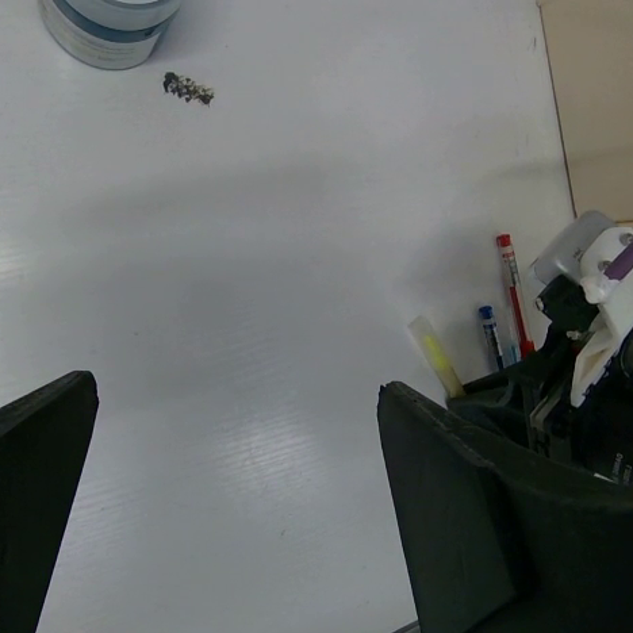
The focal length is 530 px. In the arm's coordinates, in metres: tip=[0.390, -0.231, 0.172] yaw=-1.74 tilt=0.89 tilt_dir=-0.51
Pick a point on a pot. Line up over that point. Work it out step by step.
Pot: at (111, 25)
Going straight down, the gripper lands at: (135, 342)
Error right in the image ≈ -0.020 m
Error up in the image ≈ 0.141 m
Image right, in the arm's axes = (cos(yaw), sin(yaw)) = (cos(-1.74), sin(-1.74)) = (-0.168, -0.986)
Image up, in the arm's axes = (-sin(yaw), cos(yaw)) = (0.986, -0.168)
Move = error right * image right + error up * image up = -0.020 * (-0.168, -0.986) + 0.141 * (0.986, -0.168) = (0.142, -0.004) m
New position = tip + move = (0.390, -0.231) + (0.142, -0.004) = (0.532, -0.235) m
Distance to move = sqrt(0.142^2 + (-0.004)^2) = 0.142 m
Already lined up (within 0.02 m)? 0.142 >= 0.02, so no
